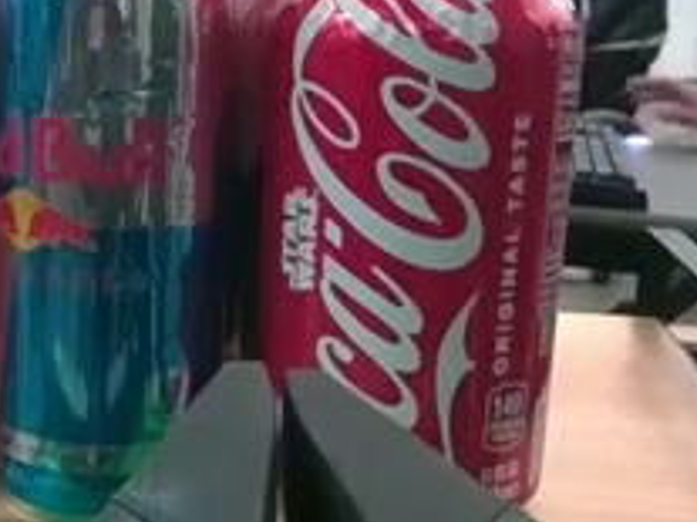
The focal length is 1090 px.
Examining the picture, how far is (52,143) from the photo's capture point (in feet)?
0.693

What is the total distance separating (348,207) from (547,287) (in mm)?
47

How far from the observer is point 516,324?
22.6 cm

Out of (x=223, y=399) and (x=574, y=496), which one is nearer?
(x=223, y=399)

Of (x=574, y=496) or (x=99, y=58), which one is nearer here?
(x=99, y=58)

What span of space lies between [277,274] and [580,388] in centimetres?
13.7

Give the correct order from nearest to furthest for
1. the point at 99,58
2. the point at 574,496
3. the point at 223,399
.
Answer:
the point at 223,399 → the point at 99,58 → the point at 574,496

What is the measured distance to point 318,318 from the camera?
0.733 ft

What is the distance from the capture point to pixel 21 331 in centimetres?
22.4

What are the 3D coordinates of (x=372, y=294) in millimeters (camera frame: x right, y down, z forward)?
(4, 6, 217)

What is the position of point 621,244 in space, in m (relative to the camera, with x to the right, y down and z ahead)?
(0.250, -0.017, 1.073)

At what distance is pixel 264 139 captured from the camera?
23.6 cm

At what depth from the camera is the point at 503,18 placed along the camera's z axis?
0.684 feet

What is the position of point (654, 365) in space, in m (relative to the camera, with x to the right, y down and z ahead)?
(0.094, 0.032, 0.361)

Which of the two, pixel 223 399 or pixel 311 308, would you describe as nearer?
pixel 223 399

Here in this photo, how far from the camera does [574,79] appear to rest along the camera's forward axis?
22.6 cm

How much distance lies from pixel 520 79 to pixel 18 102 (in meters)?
0.098

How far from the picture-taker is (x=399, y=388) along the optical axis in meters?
0.221

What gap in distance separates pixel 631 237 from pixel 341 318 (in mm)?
889

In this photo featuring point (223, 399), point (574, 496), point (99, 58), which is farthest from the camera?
point (574, 496)

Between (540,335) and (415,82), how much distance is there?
0.061m

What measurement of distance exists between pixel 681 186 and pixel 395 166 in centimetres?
107.7

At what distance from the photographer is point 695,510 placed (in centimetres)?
25.9
